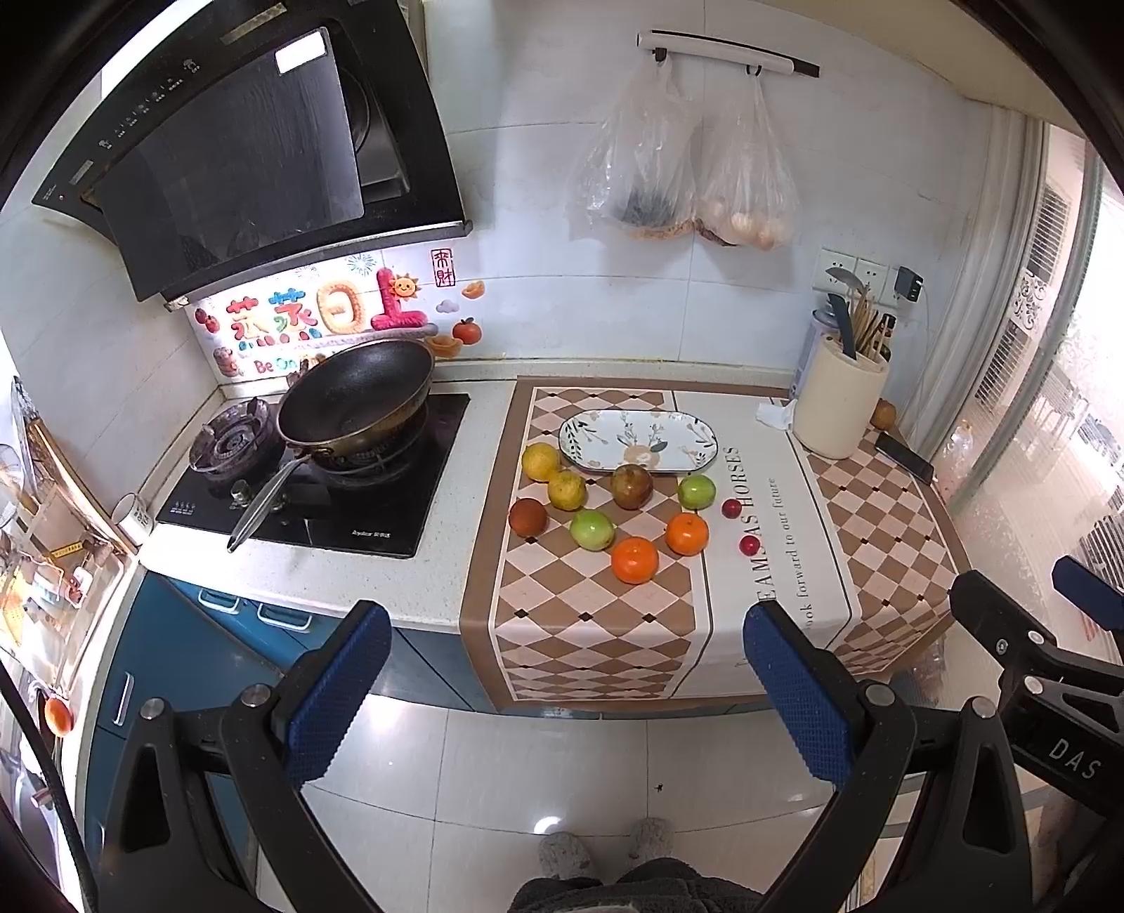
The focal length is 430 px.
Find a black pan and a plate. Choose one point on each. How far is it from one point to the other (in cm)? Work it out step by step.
Black pan: pixel (357, 397), depth ≈ 78.2 cm
Plate: pixel (598, 439), depth ≈ 77.4 cm
Difference across the image ≈ 48.5 cm
Depth difference = 78.2 - 77.4 = 0.8 cm
Distance = √(difference across the image² + depth difference²) = √(48.5² + 0.8²) = 48.5 cm
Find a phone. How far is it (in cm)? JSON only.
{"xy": [919, 467], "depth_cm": 70.0}
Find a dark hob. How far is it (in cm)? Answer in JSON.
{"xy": [372, 518], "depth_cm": 66.2}
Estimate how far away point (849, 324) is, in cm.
60.0
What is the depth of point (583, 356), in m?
0.897
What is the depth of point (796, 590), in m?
0.551
